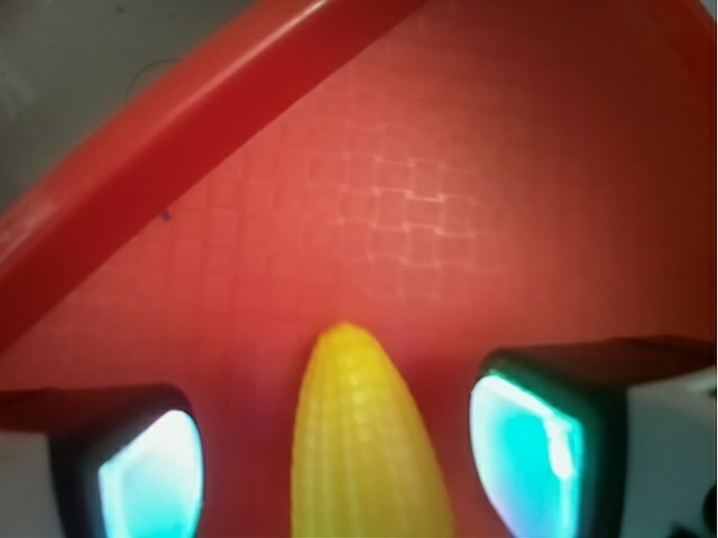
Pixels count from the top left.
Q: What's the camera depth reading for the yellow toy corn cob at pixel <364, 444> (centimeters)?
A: 6.5
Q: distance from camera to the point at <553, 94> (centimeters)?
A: 9.9
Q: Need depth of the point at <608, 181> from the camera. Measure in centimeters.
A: 9.9
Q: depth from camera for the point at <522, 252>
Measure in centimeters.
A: 9.8
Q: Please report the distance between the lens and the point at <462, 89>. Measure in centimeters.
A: 9.8
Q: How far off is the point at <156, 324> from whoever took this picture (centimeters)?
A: 9.2
